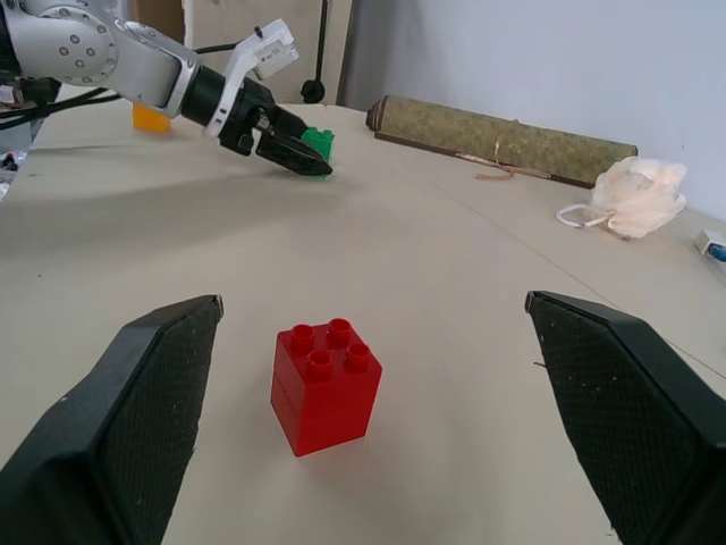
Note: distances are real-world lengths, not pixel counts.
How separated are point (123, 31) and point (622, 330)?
378 mm

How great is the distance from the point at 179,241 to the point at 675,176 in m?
0.469

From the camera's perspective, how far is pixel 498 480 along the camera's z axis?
0.173 m

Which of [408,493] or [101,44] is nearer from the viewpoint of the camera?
[408,493]

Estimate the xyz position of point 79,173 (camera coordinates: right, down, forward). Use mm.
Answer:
(-227, -79, 362)

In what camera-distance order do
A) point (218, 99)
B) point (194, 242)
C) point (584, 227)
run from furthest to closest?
point (584, 227) > point (218, 99) > point (194, 242)

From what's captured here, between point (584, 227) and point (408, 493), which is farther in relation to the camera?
point (584, 227)

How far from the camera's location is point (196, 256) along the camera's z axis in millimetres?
282

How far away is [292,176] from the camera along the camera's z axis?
447mm

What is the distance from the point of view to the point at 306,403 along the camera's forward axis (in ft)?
0.512

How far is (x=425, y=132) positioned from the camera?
2.191 ft

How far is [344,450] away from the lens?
17.5 cm

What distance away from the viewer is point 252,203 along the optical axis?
368 millimetres

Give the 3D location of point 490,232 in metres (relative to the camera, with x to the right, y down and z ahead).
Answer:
(0.122, -0.035, 0.411)

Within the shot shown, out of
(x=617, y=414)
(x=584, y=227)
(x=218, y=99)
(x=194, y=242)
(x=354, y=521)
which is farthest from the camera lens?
(x=584, y=227)

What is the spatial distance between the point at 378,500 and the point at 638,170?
0.435 meters

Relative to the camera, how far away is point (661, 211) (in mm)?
436

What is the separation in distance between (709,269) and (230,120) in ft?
1.533

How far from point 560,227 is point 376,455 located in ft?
1.197

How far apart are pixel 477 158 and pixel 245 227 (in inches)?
17.15

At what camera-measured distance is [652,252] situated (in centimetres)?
43.9

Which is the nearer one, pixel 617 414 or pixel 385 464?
pixel 617 414

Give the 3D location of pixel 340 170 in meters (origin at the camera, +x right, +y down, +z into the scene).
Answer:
(-0.018, -0.109, 0.492)
